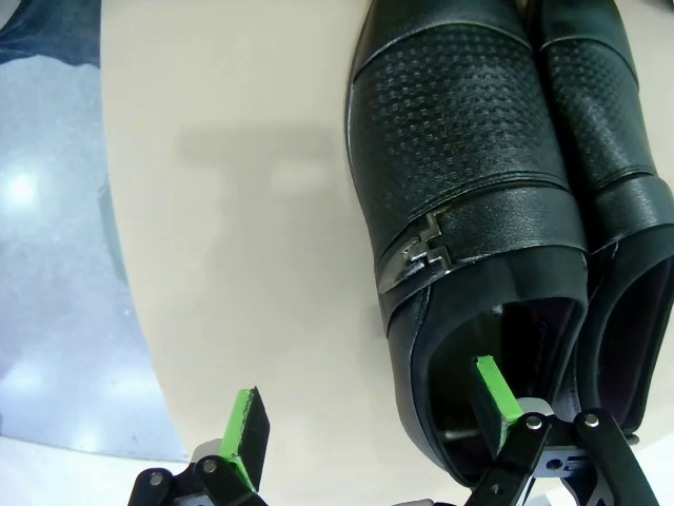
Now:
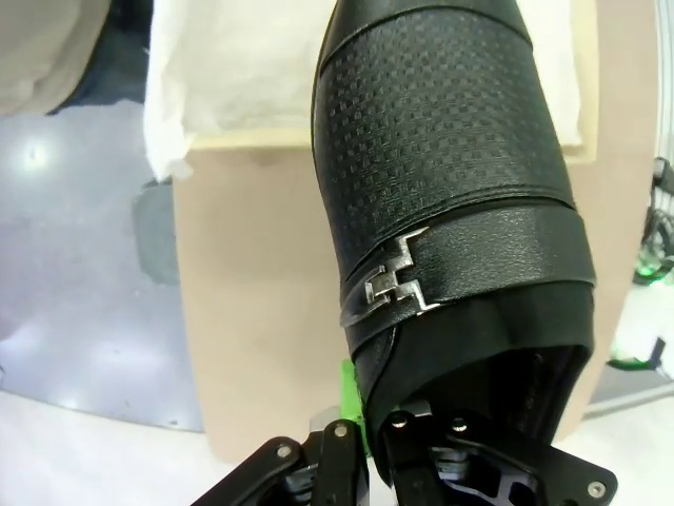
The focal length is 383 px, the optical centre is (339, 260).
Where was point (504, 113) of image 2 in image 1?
moved
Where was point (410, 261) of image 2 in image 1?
moved
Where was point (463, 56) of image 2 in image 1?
moved
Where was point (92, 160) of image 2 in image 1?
[60, 166]
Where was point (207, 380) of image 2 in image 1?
[199, 424]
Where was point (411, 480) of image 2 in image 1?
on the gripper
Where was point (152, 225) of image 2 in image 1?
hidden
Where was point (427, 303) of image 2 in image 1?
moved
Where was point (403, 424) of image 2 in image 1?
on the gripper
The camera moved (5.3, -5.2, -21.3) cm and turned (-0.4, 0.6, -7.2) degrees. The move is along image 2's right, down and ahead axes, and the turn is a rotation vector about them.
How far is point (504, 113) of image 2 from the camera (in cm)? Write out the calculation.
In image 1: it moved, so can't triangulate
Depth ≈ 10.1 cm
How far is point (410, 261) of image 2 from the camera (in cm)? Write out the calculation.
In image 1: it moved, so can't triangulate
Depth ≈ 10.2 cm
